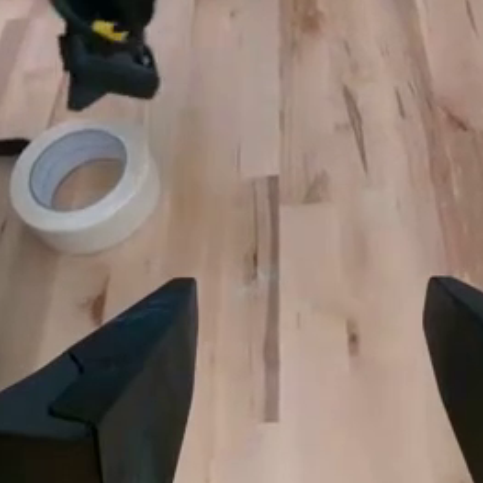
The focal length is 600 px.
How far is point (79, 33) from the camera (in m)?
0.354
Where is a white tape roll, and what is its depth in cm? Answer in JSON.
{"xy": [83, 230], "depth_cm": 45.3}
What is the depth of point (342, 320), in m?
0.411
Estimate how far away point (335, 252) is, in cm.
44.1
